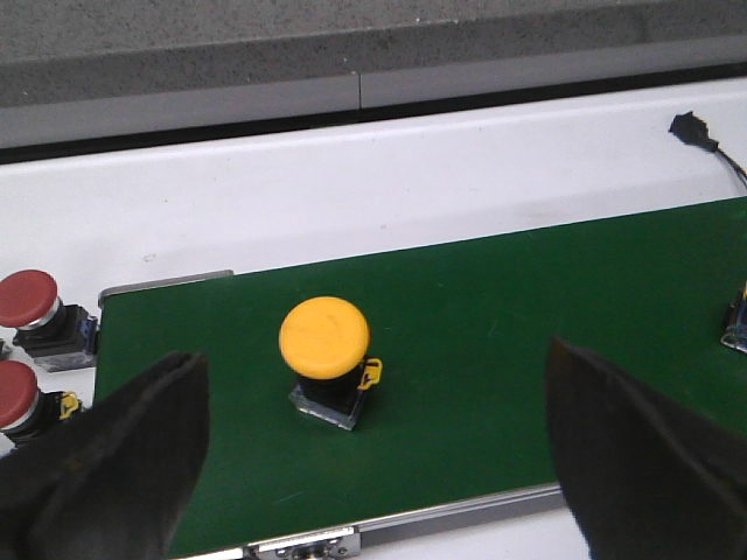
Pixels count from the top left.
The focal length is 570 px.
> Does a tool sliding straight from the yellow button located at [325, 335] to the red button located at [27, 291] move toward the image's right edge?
no
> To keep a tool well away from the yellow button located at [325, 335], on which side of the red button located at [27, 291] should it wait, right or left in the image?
left
